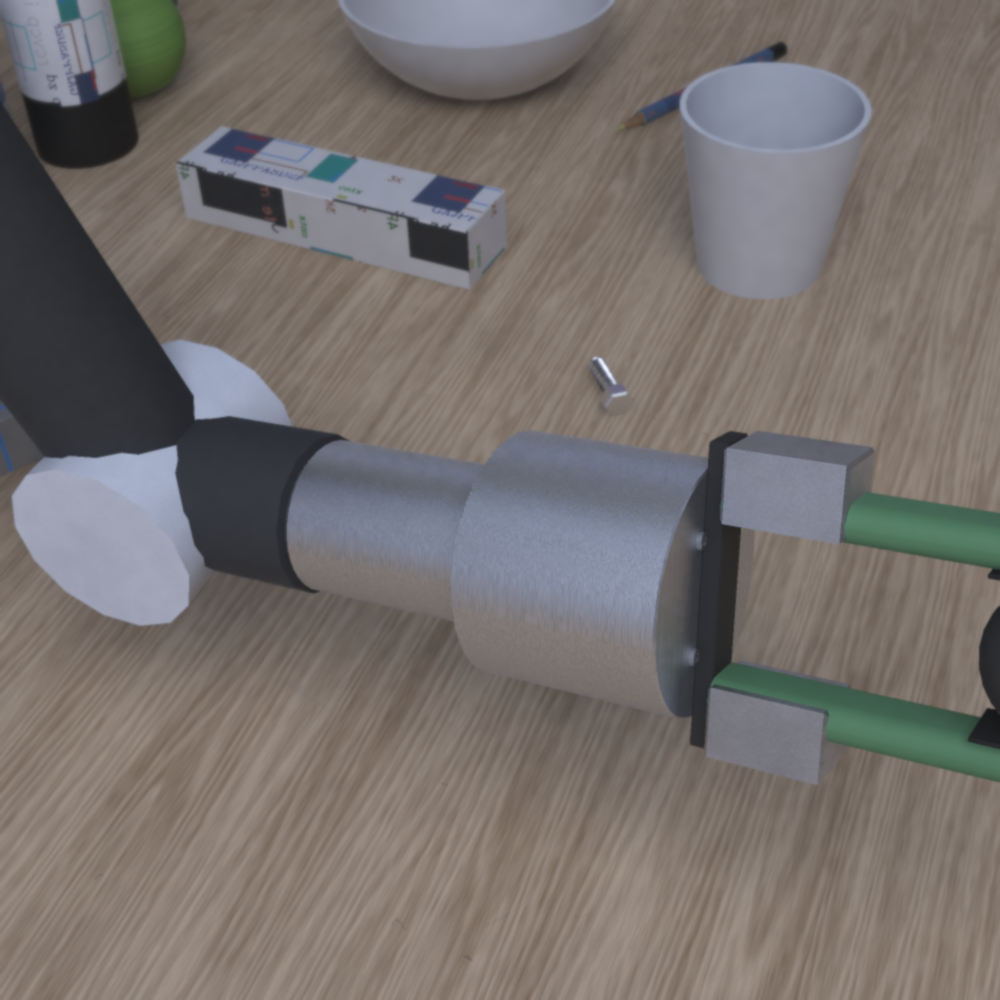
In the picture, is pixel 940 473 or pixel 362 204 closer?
pixel 940 473

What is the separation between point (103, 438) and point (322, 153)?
0.374 m

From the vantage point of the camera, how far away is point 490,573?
1.345 feet

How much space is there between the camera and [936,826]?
0.514m

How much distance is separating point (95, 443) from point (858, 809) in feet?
0.940

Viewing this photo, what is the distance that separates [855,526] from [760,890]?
0.169 m

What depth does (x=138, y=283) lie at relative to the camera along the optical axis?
2.551 feet

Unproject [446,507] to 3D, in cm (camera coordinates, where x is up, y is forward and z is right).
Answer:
(-0.2, 43.4, -1.6)

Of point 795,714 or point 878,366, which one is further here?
point 878,366

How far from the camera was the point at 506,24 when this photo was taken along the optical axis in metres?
0.973

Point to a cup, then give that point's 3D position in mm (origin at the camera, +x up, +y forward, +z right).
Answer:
[769,192], at (144, 697, 126)

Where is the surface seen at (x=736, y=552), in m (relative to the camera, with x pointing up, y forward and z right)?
(-0.015, 0.416, 0.066)

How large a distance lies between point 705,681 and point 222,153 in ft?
1.639

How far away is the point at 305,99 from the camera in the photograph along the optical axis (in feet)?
3.028

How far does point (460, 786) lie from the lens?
0.533 m

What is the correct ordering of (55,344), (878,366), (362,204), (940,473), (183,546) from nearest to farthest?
(55,344) < (183,546) < (940,473) < (878,366) < (362,204)

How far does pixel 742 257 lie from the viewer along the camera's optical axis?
732 millimetres

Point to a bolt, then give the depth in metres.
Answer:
(610, 388), 0.679 metres

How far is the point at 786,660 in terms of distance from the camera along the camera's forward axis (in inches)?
22.51
